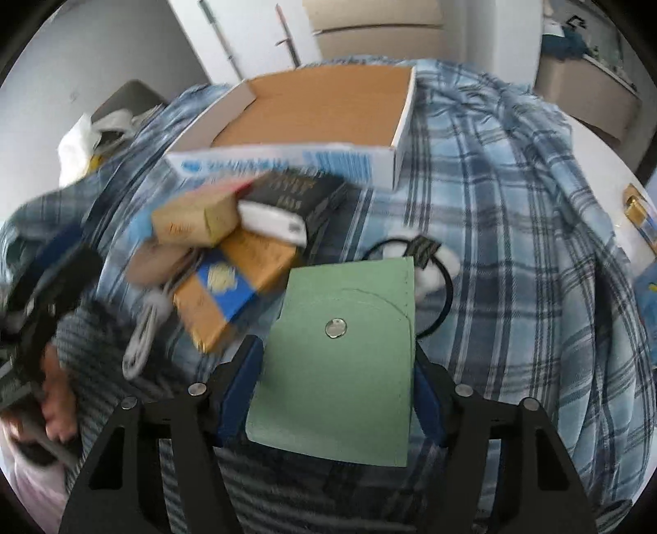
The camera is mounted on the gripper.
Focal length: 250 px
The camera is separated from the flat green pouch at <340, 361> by 9.9 cm.
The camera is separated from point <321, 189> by 15.3 cm.
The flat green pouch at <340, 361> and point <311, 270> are 5.0 cm apart.
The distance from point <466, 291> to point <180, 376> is 19.5 cm.
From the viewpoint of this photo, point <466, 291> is 13.3 cm away.
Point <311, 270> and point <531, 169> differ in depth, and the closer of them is point <311, 270>.
